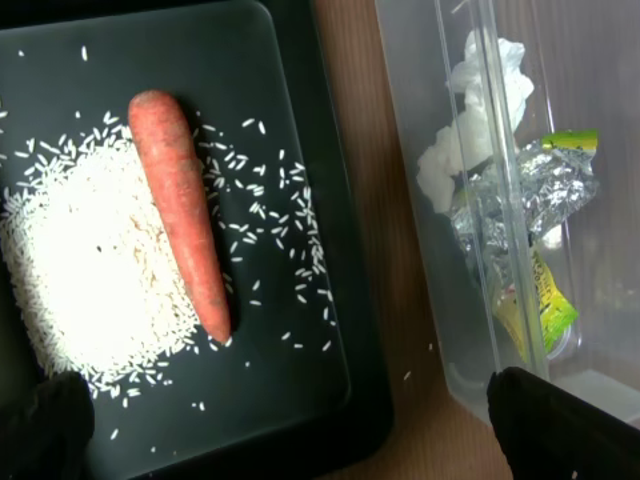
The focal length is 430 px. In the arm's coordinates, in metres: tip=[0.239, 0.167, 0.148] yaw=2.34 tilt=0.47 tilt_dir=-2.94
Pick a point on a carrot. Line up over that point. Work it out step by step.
Carrot: pixel (158, 122)
Where the gripper would land: (216, 287)
Error right in the picture ~ -0.028 m
Error up in the picture ~ 0.084 m
Picture right, in the arm's axes = (cos(yaw), sin(yaw)) = (cos(2.34), sin(2.34)) = (-0.696, 0.718)
Picture up, in the arm's axes = (-sin(yaw), cos(yaw)) = (-0.718, -0.696)
Move = error right * picture right + error up * picture up = -0.028 * (-0.696, 0.718) + 0.084 * (-0.718, -0.696) = (-0.041, -0.079) m
New position = tip + move = (0.239, 0.167) + (-0.041, -0.079) = (0.198, 0.088) m
Length of the move = sqrt((-0.041)**2 + (-0.079)**2) = 0.089 m
Lined up before moving (within 0.02 m)? 0.089 >= 0.02, so no
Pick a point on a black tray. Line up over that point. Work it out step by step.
Black tray: pixel (294, 419)
Where the gripper would land: (216, 287)
Error right in the picture ~ 0.049 m
Error up in the picture ~ -0.087 m
Picture right, in the arm's axes = (cos(yaw), sin(yaw)) = (cos(2.34), sin(2.34)) = (-0.696, 0.718)
Picture up, in the arm's axes = (-sin(yaw), cos(yaw)) = (-0.718, -0.696)
Move = error right * picture right + error up * picture up = 0.049 * (-0.696, 0.718) + (-0.087) * (-0.718, -0.696) = (0.028, 0.096) m
New position = tip + move = (0.239, 0.167) + (0.028, 0.096) = (0.267, 0.263) m
Length of the move = sqrt(0.028**2 + 0.096**2) = 0.100 m
Lined up before moving (within 0.02 m)? 0.100 >= 0.02, so no
